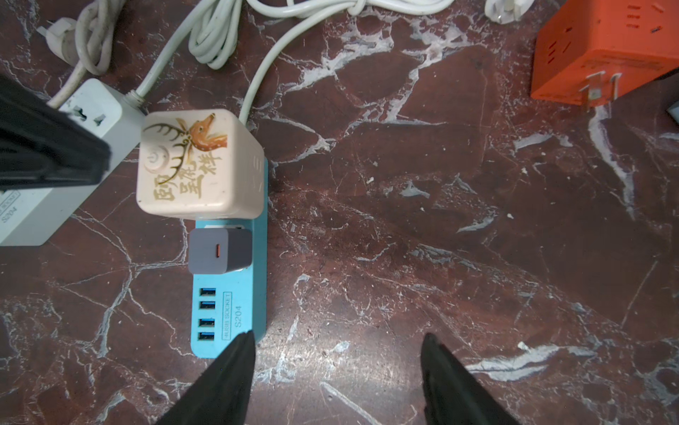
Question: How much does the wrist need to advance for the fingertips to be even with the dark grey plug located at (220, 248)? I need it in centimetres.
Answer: Around 6.7 cm to go.

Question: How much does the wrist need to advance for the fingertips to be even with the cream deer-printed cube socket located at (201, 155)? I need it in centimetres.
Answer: Around 7.1 cm to go.

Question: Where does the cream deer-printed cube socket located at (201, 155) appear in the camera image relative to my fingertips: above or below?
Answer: The cream deer-printed cube socket located at (201, 155) appears above the fingertips in the camera image.

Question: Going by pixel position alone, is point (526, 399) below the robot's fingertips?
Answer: Yes.

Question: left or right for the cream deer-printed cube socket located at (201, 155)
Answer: Left, that's it.

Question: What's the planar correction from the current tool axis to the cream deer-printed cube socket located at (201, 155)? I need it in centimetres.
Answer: Move 7.6 cm left and 5.3 cm up.

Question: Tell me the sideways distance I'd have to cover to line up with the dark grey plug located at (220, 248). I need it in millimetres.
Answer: Something like 76 mm left.

